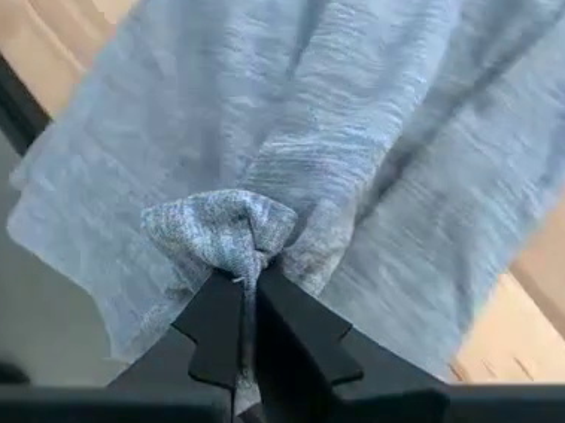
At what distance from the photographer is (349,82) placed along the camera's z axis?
16.0 centimetres

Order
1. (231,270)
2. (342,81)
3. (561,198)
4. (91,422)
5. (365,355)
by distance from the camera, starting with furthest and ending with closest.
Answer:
(561,198) > (342,81) > (231,270) > (365,355) > (91,422)

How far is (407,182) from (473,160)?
26 millimetres

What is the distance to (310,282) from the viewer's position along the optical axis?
11.8 cm

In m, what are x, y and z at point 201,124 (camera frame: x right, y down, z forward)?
(-0.030, -0.032, 0.177)

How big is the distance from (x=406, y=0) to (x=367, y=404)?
0.158 meters

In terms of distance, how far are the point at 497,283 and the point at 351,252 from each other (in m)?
0.062

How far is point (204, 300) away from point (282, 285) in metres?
0.017

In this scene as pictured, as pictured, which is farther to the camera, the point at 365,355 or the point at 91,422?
the point at 365,355

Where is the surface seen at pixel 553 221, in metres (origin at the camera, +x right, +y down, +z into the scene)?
(0.106, 0.004, 0.208)

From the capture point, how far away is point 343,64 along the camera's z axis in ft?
0.531

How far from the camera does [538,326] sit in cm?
21.1

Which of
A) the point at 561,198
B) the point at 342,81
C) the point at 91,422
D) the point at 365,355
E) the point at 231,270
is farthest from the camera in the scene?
the point at 561,198

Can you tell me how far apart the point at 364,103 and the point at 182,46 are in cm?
7.4

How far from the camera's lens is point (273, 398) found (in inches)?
3.26

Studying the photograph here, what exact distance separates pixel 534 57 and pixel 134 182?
16.0 centimetres

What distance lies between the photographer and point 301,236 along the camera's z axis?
0.120 metres

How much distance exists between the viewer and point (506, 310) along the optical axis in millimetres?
210

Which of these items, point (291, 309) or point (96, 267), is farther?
point (96, 267)

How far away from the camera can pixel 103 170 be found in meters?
0.175

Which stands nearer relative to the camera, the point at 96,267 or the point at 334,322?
the point at 334,322

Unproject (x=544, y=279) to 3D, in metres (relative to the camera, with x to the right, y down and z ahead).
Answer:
(0.103, 0.027, 0.210)

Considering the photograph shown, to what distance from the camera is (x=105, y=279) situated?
0.171m
